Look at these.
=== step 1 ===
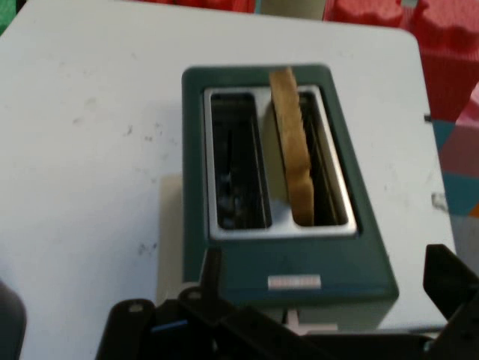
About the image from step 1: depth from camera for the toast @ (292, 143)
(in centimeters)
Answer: 27.6 cm.
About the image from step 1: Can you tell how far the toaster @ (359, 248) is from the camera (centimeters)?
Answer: 28.1 cm.
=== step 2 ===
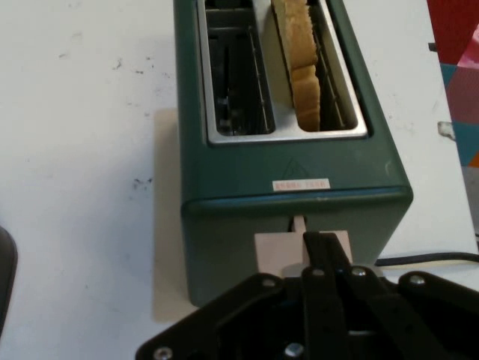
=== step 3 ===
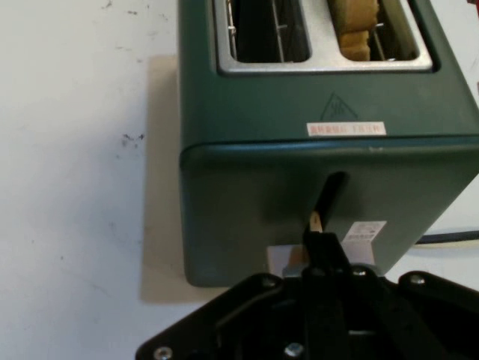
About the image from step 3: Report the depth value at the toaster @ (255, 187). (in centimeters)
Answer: 18.7 cm.
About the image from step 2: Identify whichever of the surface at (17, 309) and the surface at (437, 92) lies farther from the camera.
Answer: The surface at (437, 92).
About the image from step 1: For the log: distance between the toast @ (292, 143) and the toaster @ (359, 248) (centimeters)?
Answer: 7.7 cm.
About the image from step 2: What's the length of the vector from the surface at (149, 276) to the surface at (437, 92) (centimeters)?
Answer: 37.9 cm.
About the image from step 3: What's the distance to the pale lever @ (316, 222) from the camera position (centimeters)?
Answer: 21.6 cm.
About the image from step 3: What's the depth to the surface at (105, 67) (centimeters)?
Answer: 41.6 cm.
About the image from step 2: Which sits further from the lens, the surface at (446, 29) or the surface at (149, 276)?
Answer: The surface at (446, 29).
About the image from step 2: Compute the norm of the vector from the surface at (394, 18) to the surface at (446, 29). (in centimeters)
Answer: 33.0 cm.
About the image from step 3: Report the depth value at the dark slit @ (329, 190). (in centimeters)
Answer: 20.1 cm.
